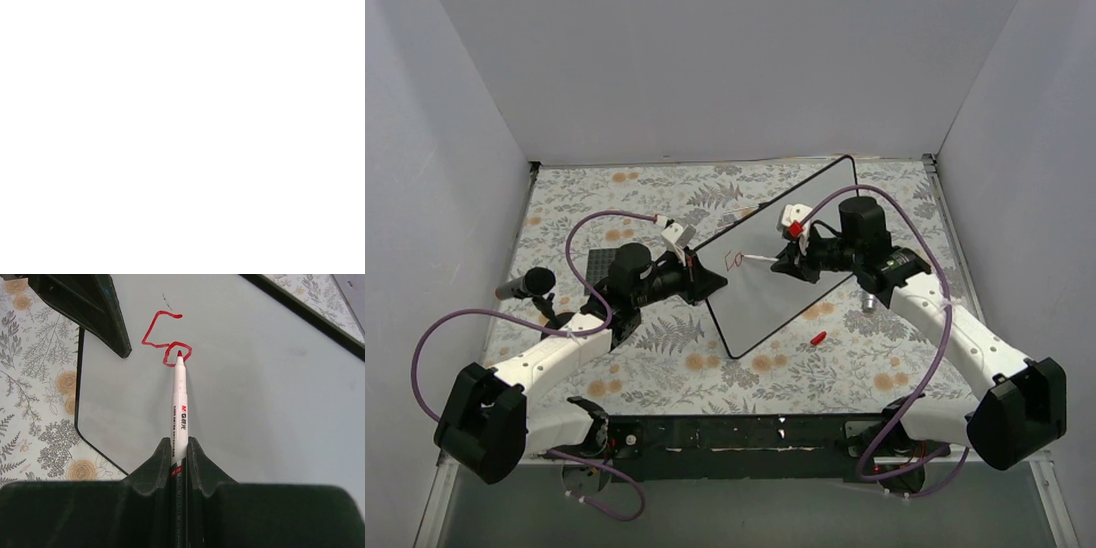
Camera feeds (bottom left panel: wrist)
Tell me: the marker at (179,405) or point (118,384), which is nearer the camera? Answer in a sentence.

Depth-wise, of the marker at (179,405) and point (118,384), the nearer is the marker at (179,405).

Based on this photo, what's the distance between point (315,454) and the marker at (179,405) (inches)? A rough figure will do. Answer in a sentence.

The direct distance between point (315,454) and the marker at (179,405) works out to 4in.

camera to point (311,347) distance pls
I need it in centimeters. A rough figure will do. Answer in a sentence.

The estimated depth of point (311,347) from the camera is 12cm.

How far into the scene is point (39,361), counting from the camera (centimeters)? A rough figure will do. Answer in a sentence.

Point (39,361) appears at a camera distance of 36cm.

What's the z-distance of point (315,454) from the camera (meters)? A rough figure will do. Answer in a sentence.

From the lens, point (315,454) is about 0.15m away.

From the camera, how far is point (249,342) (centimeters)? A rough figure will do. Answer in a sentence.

The camera is separated from point (249,342) by 13cm.

